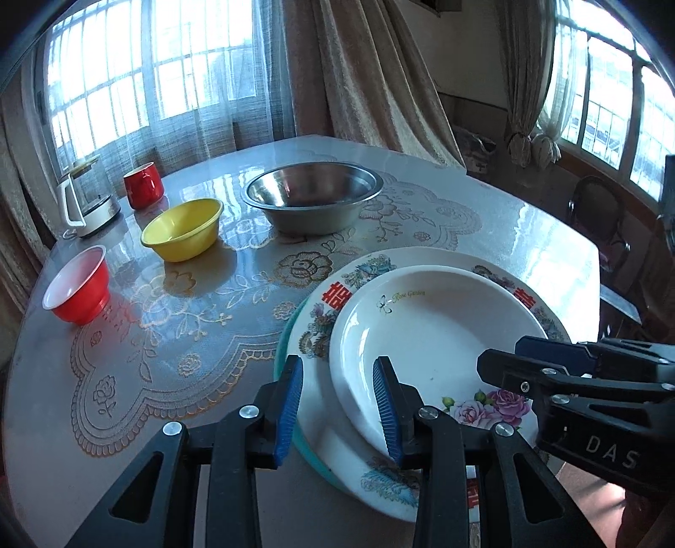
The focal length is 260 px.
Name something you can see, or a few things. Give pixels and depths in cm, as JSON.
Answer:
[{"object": "patterned plate", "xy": [338, 295], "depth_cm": 17.6}, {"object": "white rose bowl", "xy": [430, 337], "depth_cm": 17.2}]

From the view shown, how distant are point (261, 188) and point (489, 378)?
0.326 m

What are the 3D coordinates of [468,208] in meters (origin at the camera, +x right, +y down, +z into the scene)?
(0.216, -0.139, 0.362)

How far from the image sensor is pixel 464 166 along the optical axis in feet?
4.494

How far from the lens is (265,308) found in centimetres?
21.8

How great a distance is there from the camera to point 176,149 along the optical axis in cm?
75.7

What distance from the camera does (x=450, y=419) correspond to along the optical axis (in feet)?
0.245

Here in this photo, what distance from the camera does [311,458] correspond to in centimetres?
11.5

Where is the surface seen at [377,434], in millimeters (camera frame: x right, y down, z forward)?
(20, 66, 107)

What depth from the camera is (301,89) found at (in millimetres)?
803

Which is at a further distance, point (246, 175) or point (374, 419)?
point (246, 175)

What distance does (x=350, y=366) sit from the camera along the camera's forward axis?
0.139 m

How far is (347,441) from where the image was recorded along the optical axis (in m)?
0.107

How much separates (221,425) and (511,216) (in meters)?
0.478

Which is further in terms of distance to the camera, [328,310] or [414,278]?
[414,278]

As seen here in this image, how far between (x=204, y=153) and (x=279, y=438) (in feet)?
3.485

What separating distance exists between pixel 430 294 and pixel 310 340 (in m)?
0.100

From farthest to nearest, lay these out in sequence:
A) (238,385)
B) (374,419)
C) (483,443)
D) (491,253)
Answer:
(491,253)
(238,385)
(374,419)
(483,443)
